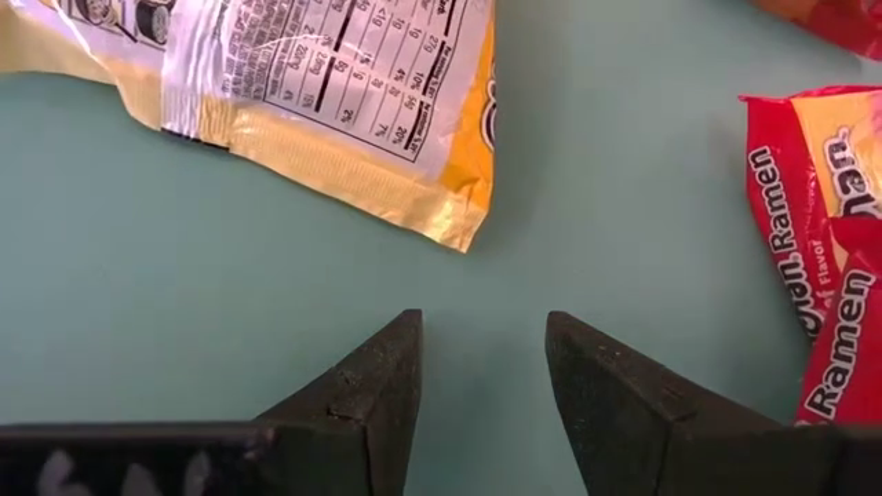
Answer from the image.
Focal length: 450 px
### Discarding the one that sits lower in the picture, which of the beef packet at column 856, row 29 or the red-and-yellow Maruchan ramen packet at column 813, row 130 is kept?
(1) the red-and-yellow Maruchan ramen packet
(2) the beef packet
2

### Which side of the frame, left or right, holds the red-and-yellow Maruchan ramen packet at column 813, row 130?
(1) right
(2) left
1

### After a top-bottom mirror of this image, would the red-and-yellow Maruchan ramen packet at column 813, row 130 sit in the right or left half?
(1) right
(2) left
1

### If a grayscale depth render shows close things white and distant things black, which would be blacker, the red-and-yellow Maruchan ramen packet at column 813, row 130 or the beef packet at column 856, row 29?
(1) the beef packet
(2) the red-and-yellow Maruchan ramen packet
1

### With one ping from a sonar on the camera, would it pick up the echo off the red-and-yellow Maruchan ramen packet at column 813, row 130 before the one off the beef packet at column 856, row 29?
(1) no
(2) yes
2

